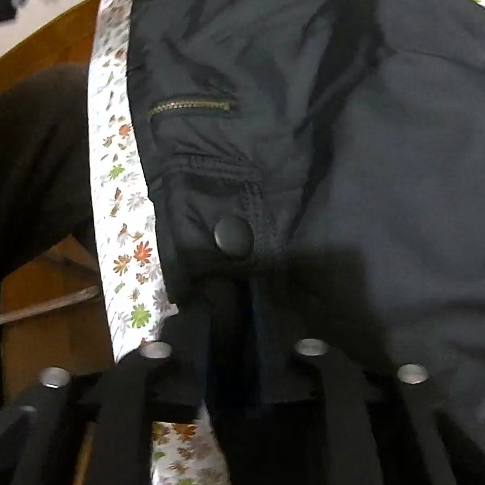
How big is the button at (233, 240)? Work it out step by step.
Physical size ≈ 1.7 cm
Endpoints: (233, 215), (233, 258)
Apparent size = 258 - 215 = 43 px
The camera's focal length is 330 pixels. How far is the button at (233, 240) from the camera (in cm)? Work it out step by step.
Depth = focal length * physical size / apparent size = 330 * 1.7 / 43 = 13.0 cm
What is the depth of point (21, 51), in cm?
117.2
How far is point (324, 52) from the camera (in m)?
0.160
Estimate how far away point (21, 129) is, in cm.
27.2
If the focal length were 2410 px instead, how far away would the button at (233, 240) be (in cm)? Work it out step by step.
Depth = focal length * physical size / apparent size = 2410 * 1.7 / 43 = 95.3 cm
